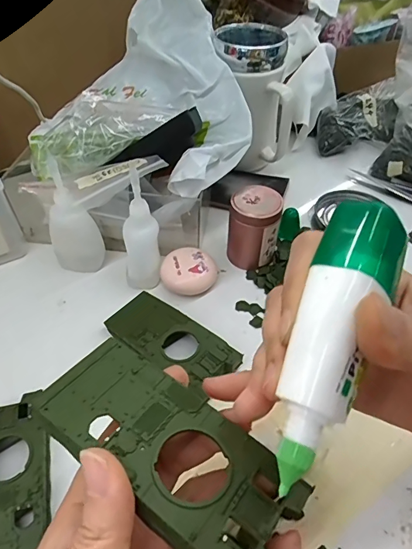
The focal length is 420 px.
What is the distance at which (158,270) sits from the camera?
0.37 m

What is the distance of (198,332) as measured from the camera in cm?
32.2

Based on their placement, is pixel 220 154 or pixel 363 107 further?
pixel 363 107

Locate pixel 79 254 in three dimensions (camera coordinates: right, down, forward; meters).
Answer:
(-0.111, -0.017, 0.366)

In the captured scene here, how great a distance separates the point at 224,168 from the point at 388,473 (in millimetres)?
259

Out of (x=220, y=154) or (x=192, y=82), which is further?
(x=192, y=82)

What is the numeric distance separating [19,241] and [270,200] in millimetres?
238

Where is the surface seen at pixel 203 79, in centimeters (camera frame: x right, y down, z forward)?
(-0.2, -18.4, 39.8)

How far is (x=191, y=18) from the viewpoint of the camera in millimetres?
424

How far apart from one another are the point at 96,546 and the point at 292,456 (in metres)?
0.07

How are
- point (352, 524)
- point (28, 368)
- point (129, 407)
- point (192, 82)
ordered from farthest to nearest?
point (192, 82), point (28, 368), point (352, 524), point (129, 407)

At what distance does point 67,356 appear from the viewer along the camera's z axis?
0.31 m

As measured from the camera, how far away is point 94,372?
17.9 centimetres

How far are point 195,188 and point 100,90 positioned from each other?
15.3 cm

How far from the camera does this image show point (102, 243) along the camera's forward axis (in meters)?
0.38

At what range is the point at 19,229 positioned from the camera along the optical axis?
1.311 feet

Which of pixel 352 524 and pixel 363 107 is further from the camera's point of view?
pixel 363 107

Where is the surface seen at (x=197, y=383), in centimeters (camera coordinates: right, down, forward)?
(-0.6, 7.6, 29.1)

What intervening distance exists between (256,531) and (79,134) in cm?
28.0

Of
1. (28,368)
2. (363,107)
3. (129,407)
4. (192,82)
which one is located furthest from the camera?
(363,107)

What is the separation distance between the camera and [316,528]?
9.74 inches

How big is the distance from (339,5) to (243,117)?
32.4 cm

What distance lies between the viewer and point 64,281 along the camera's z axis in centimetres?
38.1
